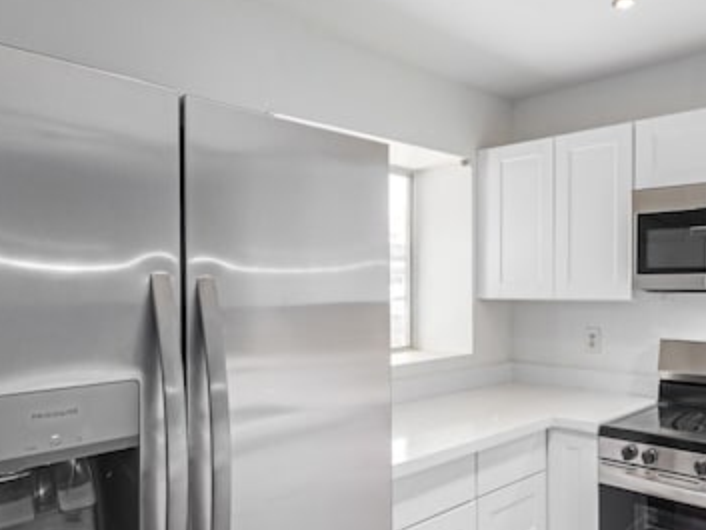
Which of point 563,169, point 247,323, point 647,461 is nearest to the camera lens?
point 247,323

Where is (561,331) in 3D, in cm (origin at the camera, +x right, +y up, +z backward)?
(107, -34, -304)

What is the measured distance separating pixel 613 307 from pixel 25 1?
2.49 meters

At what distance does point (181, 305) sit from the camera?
121cm

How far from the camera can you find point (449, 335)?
313 cm

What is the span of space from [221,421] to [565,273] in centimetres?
192

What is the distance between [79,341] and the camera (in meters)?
1.08

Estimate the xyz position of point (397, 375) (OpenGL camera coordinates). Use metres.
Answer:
(0.20, -0.49, -2.70)

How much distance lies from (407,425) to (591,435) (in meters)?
0.70

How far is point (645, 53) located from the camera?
2546 millimetres

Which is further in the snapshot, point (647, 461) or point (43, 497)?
point (647, 461)

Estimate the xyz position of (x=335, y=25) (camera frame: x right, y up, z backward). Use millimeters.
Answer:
(-54, 899, -2384)

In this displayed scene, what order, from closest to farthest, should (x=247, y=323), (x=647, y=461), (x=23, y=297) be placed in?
(x=23, y=297)
(x=247, y=323)
(x=647, y=461)

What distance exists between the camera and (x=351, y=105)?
2527mm

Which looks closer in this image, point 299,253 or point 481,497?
point 299,253

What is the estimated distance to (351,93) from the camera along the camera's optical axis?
2531 millimetres

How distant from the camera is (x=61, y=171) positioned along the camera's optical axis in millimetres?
1080

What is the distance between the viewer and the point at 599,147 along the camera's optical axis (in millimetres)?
2581

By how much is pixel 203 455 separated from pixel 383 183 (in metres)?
0.77

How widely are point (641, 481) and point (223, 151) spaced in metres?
1.76

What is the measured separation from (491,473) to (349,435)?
2.86 ft

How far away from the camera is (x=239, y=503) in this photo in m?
1.28

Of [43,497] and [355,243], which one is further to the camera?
[355,243]
